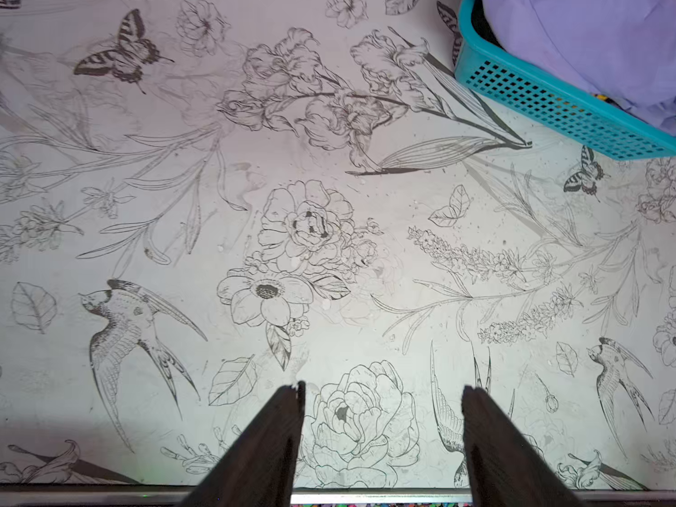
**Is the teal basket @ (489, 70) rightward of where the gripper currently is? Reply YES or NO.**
YES.

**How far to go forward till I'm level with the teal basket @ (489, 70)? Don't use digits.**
Thirty-four centimetres.

